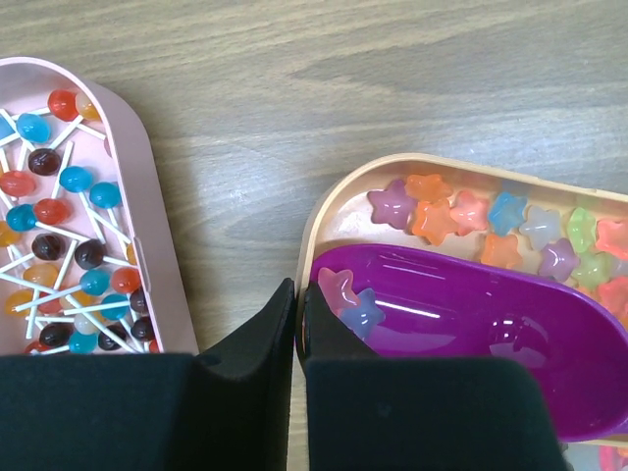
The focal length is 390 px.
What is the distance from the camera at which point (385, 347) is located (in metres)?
0.173

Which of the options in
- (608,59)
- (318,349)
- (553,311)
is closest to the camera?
(318,349)

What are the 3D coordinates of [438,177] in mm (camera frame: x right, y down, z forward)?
(55, -28, 173)

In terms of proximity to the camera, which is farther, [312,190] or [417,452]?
[312,190]

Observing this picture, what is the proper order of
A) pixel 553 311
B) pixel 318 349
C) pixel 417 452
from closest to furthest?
pixel 417 452 → pixel 318 349 → pixel 553 311

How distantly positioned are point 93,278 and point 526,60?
247 millimetres

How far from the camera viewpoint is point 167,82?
0.198 m

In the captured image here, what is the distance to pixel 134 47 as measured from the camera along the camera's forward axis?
19.7 centimetres

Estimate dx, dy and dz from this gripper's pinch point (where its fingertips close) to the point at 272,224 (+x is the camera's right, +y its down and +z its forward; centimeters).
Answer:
(-1.7, -2.7, 5.8)

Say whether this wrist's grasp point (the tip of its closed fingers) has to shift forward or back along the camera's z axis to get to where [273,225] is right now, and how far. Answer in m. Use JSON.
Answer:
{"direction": "forward", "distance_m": 0.058}

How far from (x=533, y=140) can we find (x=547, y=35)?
0.050m

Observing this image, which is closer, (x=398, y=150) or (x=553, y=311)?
(x=553, y=311)

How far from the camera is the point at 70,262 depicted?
207 mm

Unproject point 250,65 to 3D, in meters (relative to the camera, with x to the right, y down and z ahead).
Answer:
(-0.034, -0.089, 0.195)

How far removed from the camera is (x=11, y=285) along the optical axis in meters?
0.206

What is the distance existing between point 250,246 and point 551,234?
153 millimetres

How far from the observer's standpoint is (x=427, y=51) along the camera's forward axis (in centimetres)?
19.0

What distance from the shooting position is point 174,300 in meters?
0.191

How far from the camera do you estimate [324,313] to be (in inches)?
4.17

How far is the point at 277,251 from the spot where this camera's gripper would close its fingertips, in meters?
0.063

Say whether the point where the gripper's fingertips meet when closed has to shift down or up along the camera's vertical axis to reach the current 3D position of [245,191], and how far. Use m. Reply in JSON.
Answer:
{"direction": "up", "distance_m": 0.044}

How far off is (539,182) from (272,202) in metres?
0.128

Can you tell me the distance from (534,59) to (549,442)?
0.690 feet

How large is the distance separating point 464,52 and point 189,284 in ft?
0.617

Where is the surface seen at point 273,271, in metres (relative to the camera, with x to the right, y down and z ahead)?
(-0.024, 0.017, 0.211)

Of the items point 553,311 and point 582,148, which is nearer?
point 553,311

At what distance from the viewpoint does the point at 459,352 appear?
173 millimetres
